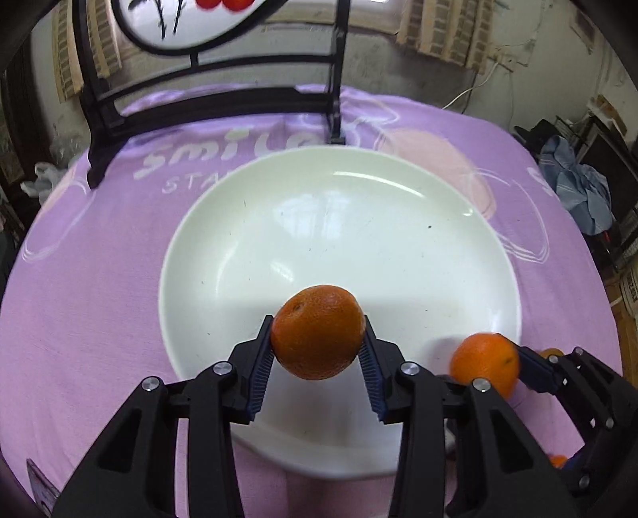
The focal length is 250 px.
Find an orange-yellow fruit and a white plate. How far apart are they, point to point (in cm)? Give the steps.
Orange-yellow fruit: pixel (318, 330), depth ≈ 9.2 cm
White plate: pixel (364, 222), depth ≈ 20.2 cm
Gap in the image plane ≈ 7.2 cm
Depth gap = 20.2 - 9.2 = 11.0 cm
Total distance = √(gap in the image plane² + depth gap²) = √(7.2² + 11.0²) = 13.1 cm
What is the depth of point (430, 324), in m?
0.156
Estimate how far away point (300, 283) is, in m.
0.169
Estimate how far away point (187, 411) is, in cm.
6.5
